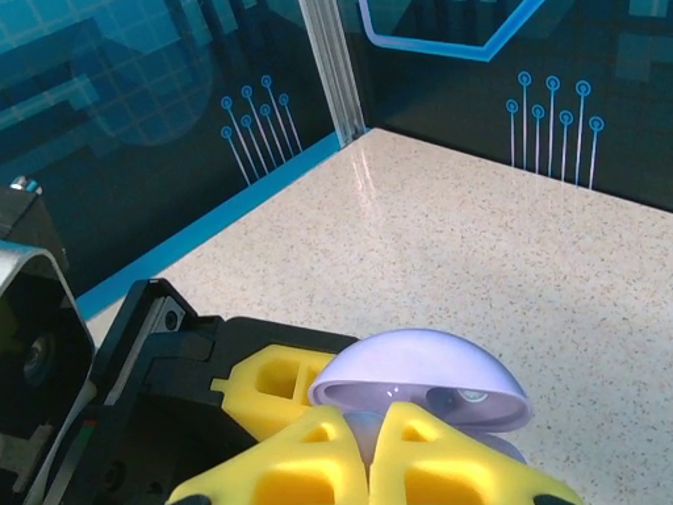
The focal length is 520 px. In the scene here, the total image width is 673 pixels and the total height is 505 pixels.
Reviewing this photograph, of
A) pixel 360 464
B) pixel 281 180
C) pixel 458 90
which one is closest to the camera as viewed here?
pixel 360 464

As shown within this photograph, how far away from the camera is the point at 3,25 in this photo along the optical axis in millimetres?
565

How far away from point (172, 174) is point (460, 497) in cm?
73.8

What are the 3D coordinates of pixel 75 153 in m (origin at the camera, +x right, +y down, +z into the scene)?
(-0.327, -0.125, 0.657)

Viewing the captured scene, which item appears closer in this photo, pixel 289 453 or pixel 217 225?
pixel 289 453

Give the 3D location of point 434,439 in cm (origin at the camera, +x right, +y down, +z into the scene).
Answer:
(1.5, 2.8, 7.7)

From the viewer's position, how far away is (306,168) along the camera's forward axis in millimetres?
837

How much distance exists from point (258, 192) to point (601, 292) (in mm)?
516

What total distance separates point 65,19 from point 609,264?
661 millimetres

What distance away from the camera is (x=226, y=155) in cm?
79.5

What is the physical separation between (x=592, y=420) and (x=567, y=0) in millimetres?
411

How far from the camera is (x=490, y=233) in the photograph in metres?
0.59

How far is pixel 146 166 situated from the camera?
0.72m

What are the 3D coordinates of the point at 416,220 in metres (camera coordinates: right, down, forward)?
(0.101, -0.041, 0.649)

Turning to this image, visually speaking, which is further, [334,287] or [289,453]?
[334,287]

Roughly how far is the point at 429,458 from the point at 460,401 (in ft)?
0.13

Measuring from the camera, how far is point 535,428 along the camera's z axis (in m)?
0.41

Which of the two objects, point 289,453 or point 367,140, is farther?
point 367,140

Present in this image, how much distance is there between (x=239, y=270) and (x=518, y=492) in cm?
61.6

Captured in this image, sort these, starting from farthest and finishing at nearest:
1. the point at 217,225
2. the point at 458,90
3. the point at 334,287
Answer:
the point at 217,225, the point at 458,90, the point at 334,287

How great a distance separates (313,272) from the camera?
0.62m

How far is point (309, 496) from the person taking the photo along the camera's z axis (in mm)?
72

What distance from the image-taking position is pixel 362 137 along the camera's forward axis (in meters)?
0.85
